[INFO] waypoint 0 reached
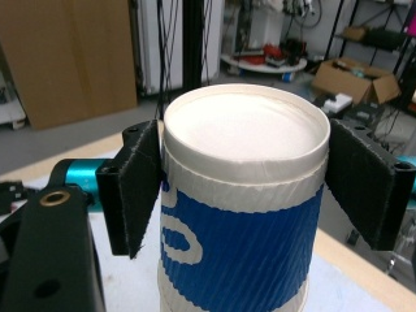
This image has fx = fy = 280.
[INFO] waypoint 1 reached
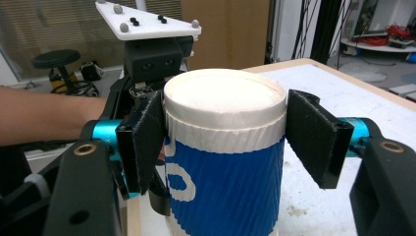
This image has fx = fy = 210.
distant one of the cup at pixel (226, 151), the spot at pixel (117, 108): spot at pixel (117, 108)
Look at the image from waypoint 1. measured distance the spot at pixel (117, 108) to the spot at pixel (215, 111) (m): 0.1
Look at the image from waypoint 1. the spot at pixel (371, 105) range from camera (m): 0.4
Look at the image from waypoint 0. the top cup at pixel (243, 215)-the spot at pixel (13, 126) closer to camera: top cup at pixel (243, 215)
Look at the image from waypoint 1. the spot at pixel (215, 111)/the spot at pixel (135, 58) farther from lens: spot at pixel (135, 58)
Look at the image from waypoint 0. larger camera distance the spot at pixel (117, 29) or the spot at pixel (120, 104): spot at pixel (120, 104)
